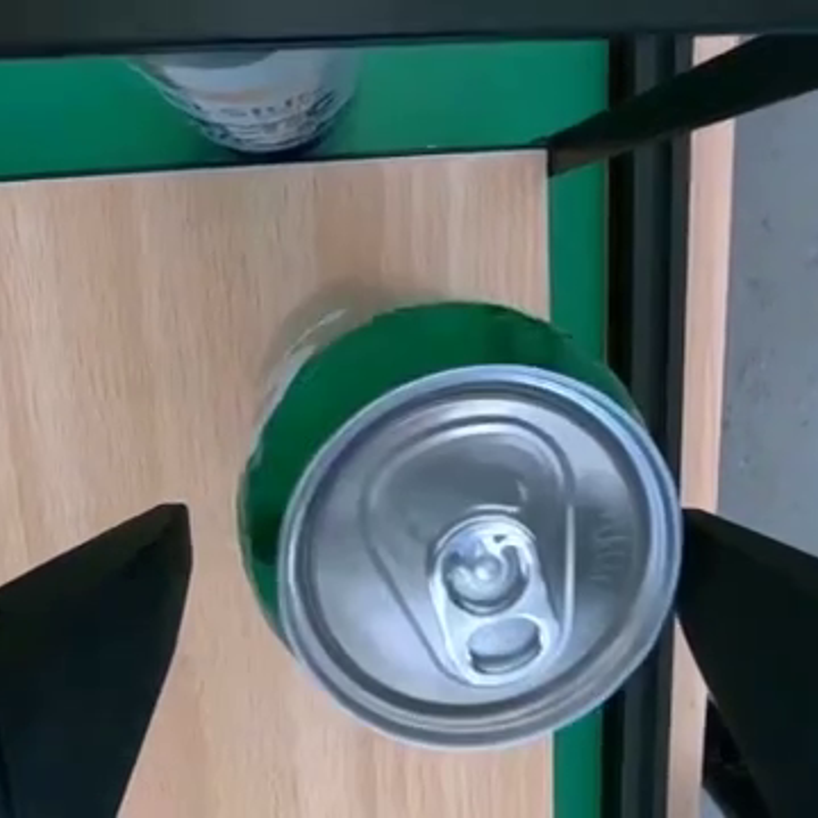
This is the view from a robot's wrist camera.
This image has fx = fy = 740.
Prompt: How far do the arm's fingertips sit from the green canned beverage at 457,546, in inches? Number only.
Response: 0.9

